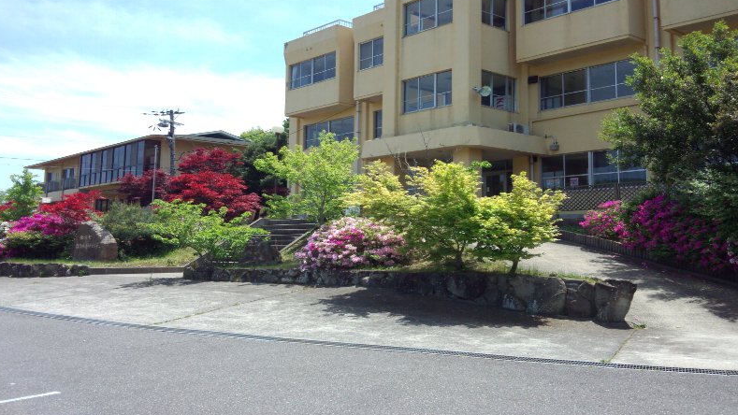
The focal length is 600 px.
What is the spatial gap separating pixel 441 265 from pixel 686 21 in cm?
1242

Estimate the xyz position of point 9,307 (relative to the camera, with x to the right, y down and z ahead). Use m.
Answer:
(-7.69, 2.13, 13.07)

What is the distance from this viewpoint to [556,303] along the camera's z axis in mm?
10750

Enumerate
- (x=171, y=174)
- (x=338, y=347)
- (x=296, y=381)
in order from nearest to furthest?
(x=296, y=381) < (x=338, y=347) < (x=171, y=174)

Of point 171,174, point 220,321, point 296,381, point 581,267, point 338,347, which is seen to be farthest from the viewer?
point 171,174

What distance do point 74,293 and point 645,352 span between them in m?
13.0

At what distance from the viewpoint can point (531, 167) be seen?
23287mm

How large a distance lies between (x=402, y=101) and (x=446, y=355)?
1790 centimetres

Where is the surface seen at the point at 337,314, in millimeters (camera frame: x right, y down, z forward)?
(-572, 1930, 10962)

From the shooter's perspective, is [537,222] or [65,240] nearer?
[537,222]

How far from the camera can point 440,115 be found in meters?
22.9

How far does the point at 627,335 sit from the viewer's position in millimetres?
9384

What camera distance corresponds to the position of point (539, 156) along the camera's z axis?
2338 centimetres

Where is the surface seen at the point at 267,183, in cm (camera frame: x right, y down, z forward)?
(-583, -137, 3462)

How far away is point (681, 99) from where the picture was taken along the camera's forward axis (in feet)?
43.3

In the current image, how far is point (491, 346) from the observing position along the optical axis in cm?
846

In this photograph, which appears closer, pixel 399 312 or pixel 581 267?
pixel 399 312

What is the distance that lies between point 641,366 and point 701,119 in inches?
321

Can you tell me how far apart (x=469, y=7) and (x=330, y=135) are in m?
7.23

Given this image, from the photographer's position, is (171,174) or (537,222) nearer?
(537,222)

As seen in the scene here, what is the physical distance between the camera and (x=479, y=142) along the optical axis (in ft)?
69.4

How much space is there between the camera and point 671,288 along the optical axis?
12162 millimetres

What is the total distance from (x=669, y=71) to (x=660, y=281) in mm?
5012
